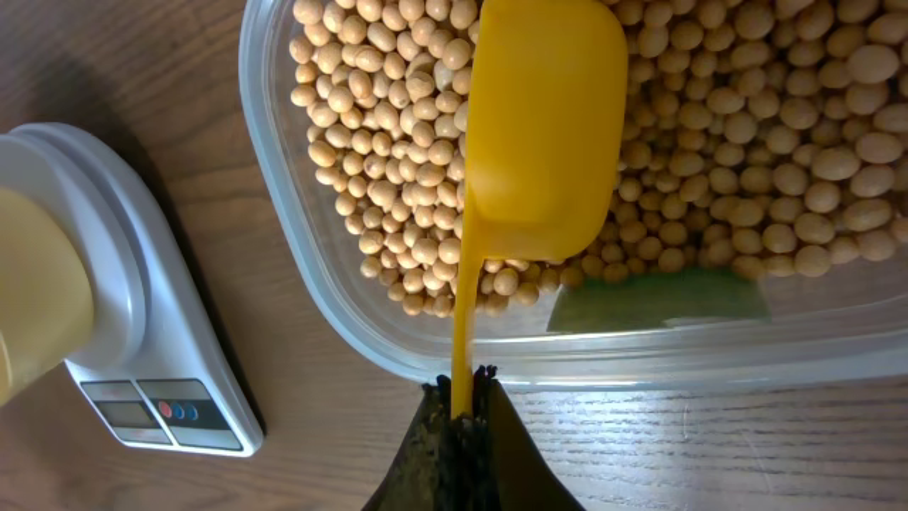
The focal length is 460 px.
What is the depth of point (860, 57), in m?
0.09
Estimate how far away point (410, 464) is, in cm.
6.4
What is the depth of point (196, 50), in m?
0.21
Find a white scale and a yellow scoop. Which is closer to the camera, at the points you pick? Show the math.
White scale: at (149, 369), depth ≈ 27.9 cm
Yellow scoop: at (549, 63), depth ≈ 8.2 cm
Comparison: 8.2 < 27.9
Closer to the camera: yellow scoop
